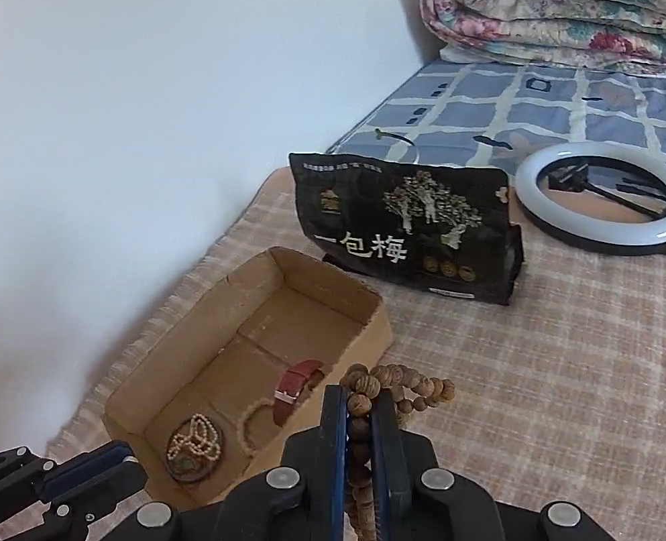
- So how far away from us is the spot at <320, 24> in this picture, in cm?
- 69.3 cm
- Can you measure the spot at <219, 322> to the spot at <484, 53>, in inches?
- 36.9 in
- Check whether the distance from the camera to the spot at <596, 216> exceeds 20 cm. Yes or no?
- yes
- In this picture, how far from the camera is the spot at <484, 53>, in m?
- 0.914 m
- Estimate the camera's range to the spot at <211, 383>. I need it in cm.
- 40.5 cm
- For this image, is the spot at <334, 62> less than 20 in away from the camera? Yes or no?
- no
